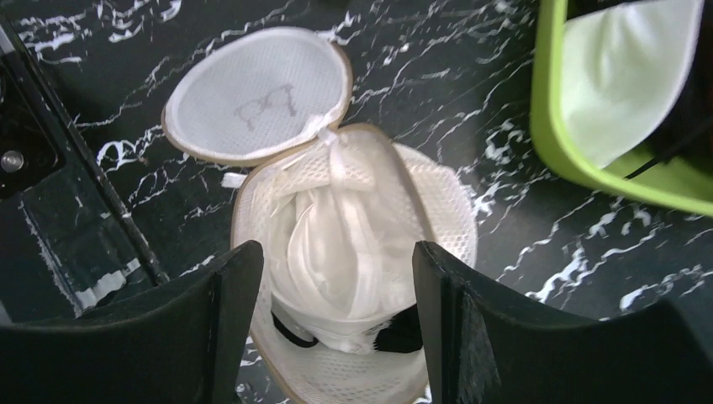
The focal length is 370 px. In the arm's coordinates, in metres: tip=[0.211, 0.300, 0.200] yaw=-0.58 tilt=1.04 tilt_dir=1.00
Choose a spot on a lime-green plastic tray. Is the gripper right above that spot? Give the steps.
Lime-green plastic tray: pixel (687, 181)
Spot straight below the gripper: (342, 255)
Gap right in the picture ≈ 0.319 m
Gap up in the picture ≈ 0.069 m
Picture right, in the arm's axes = (cos(yaw), sin(yaw)) = (cos(-0.58), sin(-0.58)) = (0.836, -0.548)
Picture up, in the arm's axes = (-sin(yaw), cos(yaw)) = (0.548, 0.836)
Move = gap right · picture right + gap up · picture up = 0.319 · (0.836, -0.548) + 0.069 · (0.548, 0.836) = (0.304, -0.117) m
Goal = tip + move = (0.211, 0.300) + (0.304, -0.117) = (0.515, 0.183) m
Length of the move = √(0.304² + (-0.117)²) = 0.326 m
Lined up (within 0.02 m)? 0.326 ≥ 0.02, so no
